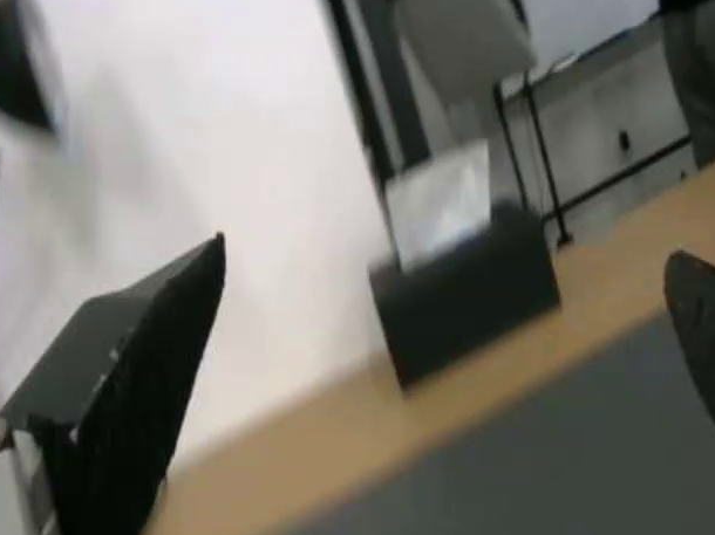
I'd like to know how much farther pixel (550,55) is than pixel (174,521) from where the camera is. Give it in centimetres. Tell me briefly.
By about 211.1cm.
Farther one, pixel (435,60) or pixel (45,268)? Tell me briefly.
pixel (435,60)
Quick one: depth of pixel (237,89)? Give it in centimetres. Tell me briefly.
Close to 74.4cm.
How far is pixel (52,303) to pixel (45,268)? Give it in centimetres. Tell me briefly.
It comes to 3.5cm.
Is it more than 40cm from the camera to pixel (52,303)?
Yes.
Can you tell how far pixel (263,183) is from the camera? Give it in centimetres. Tell me briefly.
It's about 75.8cm away.
